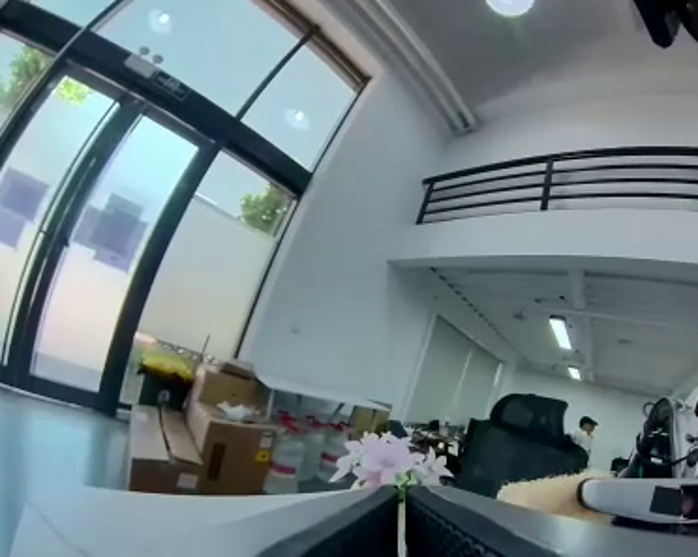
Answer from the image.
- What is the Euclidean distance between the surface at <443, 299> and the surface at <468, 332> (metres)? No need to be exact. Just the number.
= 1.0
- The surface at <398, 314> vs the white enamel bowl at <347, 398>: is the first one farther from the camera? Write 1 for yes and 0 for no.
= White enamel bowl not visible.
- Find any flowers and give the pixel.
= <393, 460>
